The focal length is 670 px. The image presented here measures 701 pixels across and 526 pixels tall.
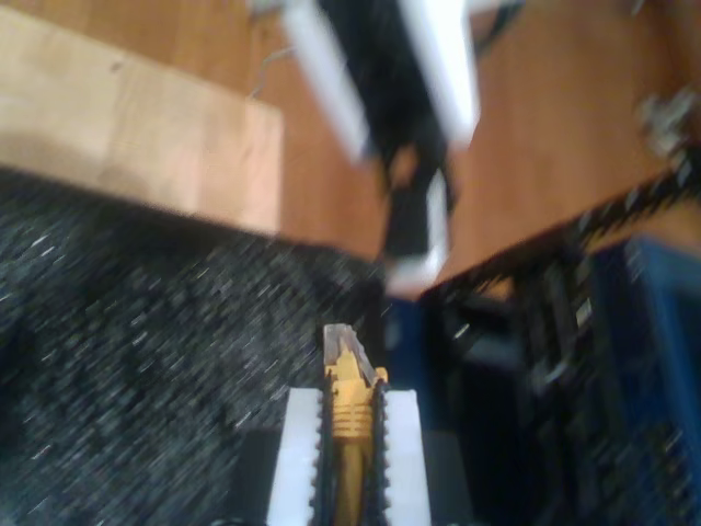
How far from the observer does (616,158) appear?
257.3 cm

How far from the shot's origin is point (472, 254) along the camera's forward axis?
1947mm

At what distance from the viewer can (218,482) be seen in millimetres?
489

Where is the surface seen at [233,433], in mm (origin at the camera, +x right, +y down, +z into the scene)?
(-94, 131, 506)

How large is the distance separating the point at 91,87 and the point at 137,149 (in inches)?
2.74

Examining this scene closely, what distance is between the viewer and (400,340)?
673 millimetres

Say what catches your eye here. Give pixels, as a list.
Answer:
- cable (351, 421)

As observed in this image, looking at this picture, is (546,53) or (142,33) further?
(546,53)

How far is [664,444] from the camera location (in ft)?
1.497

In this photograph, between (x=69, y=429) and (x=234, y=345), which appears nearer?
(x=69, y=429)

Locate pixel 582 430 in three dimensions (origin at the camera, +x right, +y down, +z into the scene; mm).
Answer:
(169, 128, 507)

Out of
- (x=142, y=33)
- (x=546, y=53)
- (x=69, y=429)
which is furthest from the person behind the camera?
(x=546, y=53)

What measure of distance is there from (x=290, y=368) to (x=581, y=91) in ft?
7.758

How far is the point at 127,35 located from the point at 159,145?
3.428ft

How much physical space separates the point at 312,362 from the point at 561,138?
2.073 m

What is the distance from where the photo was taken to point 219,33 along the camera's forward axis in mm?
1701

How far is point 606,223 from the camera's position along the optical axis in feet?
1.741

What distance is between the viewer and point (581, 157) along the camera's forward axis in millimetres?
2442
